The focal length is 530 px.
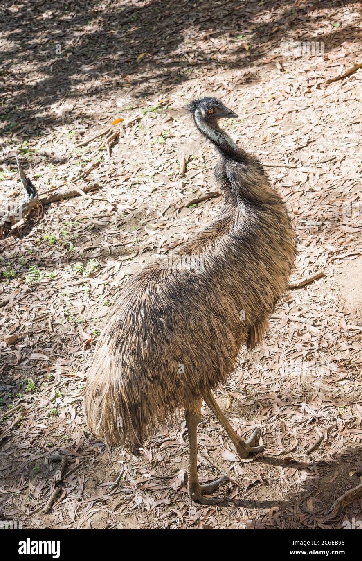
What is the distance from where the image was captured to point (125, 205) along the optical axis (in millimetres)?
7300

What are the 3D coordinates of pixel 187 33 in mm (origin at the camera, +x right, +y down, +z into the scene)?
(124, -4660, 10081)

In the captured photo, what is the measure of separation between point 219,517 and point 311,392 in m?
1.33

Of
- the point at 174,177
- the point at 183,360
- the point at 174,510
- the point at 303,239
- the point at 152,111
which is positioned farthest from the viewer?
the point at 152,111

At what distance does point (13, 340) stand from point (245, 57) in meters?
6.20

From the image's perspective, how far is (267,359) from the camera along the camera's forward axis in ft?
16.7

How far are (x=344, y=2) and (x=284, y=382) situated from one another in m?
7.24

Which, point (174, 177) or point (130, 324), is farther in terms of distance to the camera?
point (174, 177)

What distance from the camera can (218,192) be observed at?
693cm

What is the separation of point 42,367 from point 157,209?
103 inches

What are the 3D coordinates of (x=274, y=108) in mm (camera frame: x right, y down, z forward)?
(1374, -2535, 7852)

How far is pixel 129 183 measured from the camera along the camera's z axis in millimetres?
7613

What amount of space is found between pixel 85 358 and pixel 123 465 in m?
1.32

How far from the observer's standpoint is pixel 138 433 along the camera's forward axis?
3.57m

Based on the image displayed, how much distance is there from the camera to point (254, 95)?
820 centimetres

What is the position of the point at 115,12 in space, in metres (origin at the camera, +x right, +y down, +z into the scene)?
(-1.39, -5.63, 11.22)

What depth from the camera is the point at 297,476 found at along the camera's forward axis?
13.7ft

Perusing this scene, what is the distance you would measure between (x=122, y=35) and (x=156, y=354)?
29.7 ft

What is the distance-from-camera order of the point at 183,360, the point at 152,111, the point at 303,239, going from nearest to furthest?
the point at 183,360
the point at 303,239
the point at 152,111

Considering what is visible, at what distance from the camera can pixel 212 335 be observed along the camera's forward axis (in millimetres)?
3558

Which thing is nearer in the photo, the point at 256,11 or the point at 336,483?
the point at 336,483

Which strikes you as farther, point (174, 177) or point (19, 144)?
point (19, 144)

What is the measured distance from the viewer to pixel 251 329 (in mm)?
3924
